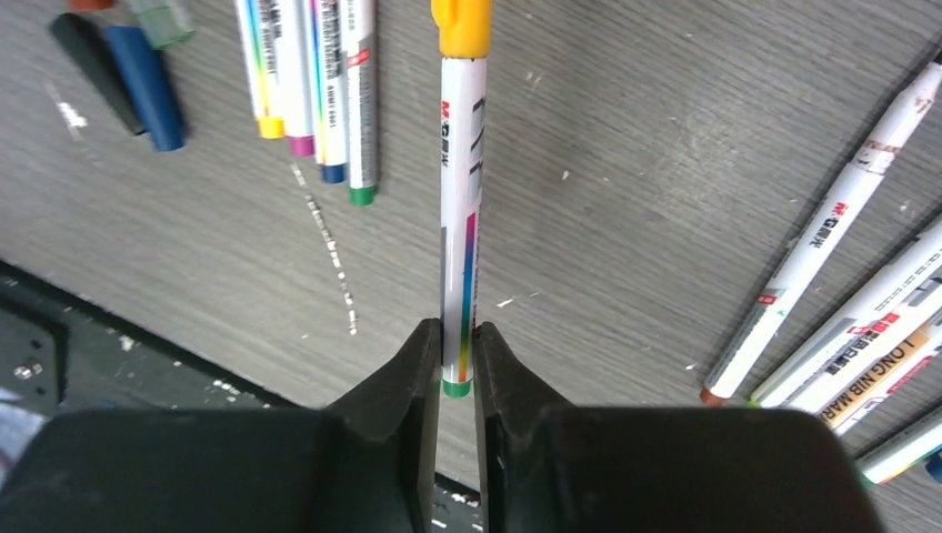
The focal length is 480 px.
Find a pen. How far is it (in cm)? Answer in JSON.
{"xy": [858, 180], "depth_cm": 14.0}
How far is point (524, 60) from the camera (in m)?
0.149
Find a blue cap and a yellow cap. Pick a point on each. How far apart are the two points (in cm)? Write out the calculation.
Blue cap: at (136, 56), depth: about 16.2 cm
Yellow cap: at (472, 33), depth: about 10.0 cm
Offset in the image plane: about 11.6 cm
Depth offset = 16.2 - 10.0 = 6.2 cm
Total distance = sqrt(offset in the image plane^2 + depth offset^2) = sqrt(11.6^2 + 6.2^2) = 13.2 cm
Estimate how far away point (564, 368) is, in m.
0.206
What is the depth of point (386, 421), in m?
0.072
